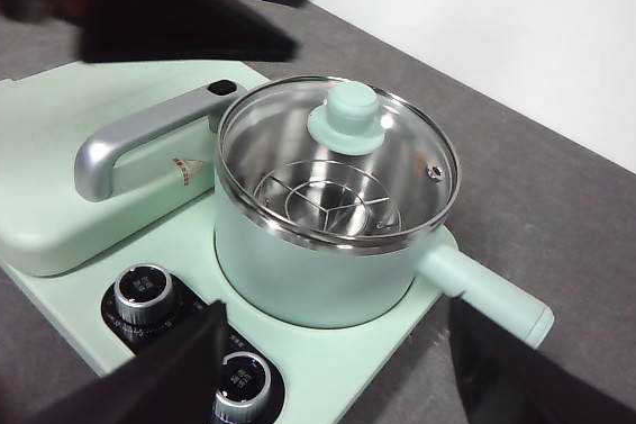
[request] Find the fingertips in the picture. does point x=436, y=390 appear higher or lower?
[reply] lower
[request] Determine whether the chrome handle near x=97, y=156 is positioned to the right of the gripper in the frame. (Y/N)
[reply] N
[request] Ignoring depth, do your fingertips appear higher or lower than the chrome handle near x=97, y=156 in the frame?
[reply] lower
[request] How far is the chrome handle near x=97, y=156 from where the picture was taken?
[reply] 31.4 centimeters
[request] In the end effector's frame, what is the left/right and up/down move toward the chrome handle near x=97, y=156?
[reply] 14.8 centimeters left; 2.0 centimeters down
